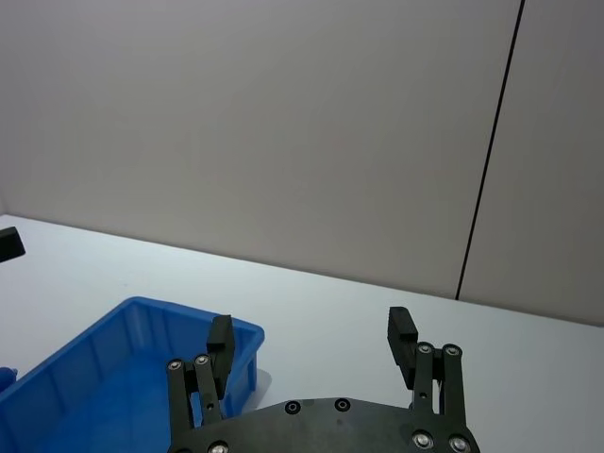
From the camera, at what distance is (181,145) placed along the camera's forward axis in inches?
24.45

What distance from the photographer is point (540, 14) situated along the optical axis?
410mm

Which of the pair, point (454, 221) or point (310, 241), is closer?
point (454, 221)

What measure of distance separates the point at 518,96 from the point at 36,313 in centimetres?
70.4

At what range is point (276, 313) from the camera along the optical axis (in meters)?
0.530

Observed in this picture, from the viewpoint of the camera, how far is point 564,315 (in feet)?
1.740

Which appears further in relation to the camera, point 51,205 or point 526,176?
point 51,205

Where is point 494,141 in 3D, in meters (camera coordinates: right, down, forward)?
(0.249, -0.110, 0.474)

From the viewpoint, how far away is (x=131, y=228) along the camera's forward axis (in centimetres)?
72.6

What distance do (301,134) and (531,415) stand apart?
445mm

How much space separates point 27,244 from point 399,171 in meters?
0.684

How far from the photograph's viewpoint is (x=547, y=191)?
1.559 ft

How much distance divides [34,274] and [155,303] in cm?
32.7

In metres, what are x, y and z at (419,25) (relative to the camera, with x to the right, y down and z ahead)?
(0.146, -0.248, 0.452)

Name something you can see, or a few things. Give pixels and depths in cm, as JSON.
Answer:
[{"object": "box", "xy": [95, 377], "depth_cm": 39.7}]

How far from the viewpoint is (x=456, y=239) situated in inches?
21.21

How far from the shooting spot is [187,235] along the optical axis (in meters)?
0.691

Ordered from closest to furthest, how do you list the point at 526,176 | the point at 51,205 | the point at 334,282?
the point at 526,176, the point at 334,282, the point at 51,205
